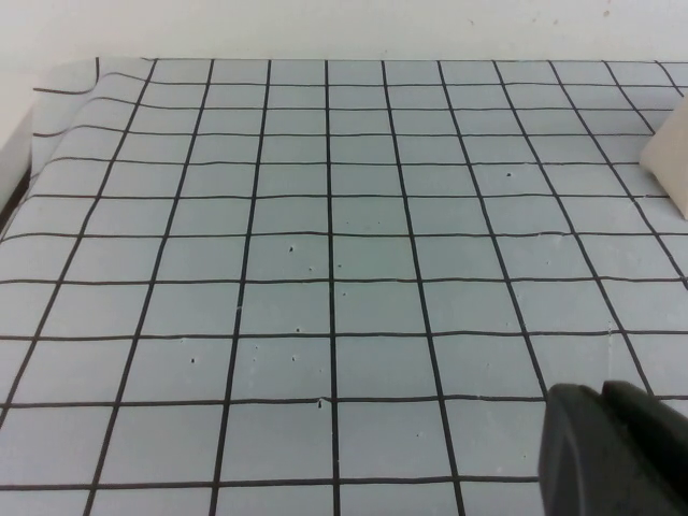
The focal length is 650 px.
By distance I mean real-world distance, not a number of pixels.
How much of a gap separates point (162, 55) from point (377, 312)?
0.361m

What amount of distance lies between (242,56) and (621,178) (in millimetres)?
334

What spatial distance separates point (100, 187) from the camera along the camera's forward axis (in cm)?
42.9

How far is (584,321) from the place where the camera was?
0.338 m

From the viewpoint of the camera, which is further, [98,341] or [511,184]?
[511,184]

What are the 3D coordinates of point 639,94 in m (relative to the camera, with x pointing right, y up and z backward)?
(0.244, 0.141, -0.534)

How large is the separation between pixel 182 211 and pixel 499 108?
10.41 inches

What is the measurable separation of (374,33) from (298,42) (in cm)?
6.7

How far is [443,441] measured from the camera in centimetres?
28.3

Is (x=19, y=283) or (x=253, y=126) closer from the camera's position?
(x=19, y=283)

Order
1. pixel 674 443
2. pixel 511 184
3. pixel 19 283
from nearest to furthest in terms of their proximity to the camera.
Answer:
pixel 674 443 → pixel 19 283 → pixel 511 184

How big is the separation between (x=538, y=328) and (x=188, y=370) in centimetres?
17.6

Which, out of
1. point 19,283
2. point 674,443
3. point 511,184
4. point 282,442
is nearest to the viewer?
point 674,443

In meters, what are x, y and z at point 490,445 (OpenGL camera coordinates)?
(0.065, -0.077, -0.282)

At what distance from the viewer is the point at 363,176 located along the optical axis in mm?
442

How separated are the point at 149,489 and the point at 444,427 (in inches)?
5.00

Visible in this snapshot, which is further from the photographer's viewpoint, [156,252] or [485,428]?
[156,252]

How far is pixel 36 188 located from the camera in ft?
1.399

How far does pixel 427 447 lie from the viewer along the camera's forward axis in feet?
0.921

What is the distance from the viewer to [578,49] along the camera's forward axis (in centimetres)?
57.9

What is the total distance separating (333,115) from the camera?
0.505 meters

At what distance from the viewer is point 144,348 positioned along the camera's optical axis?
323 mm

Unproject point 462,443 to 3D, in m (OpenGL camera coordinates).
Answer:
(0.053, -0.077, -0.282)
